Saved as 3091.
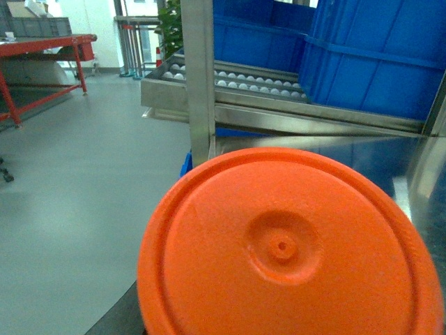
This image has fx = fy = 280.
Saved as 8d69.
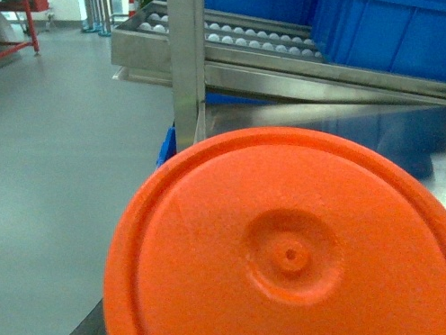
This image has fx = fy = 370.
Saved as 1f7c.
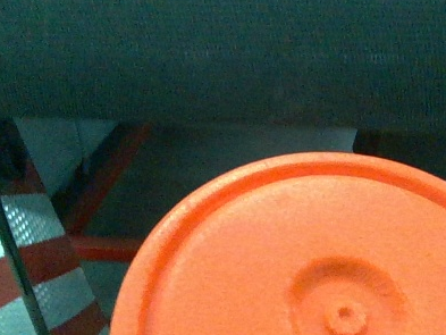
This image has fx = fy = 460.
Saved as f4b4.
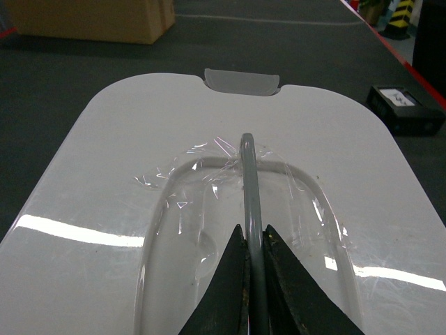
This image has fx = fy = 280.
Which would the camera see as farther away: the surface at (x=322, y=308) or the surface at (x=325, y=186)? the surface at (x=325, y=186)
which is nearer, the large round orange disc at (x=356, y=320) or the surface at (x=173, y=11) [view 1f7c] the large round orange disc at (x=356, y=320)
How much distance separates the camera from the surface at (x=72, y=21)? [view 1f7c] 188 mm
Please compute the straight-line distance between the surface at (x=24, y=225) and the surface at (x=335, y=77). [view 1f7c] 499 mm
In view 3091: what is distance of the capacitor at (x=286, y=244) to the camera 74 mm
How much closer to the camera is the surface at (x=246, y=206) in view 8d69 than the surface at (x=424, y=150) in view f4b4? 451 mm
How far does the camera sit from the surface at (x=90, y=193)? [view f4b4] 149 mm
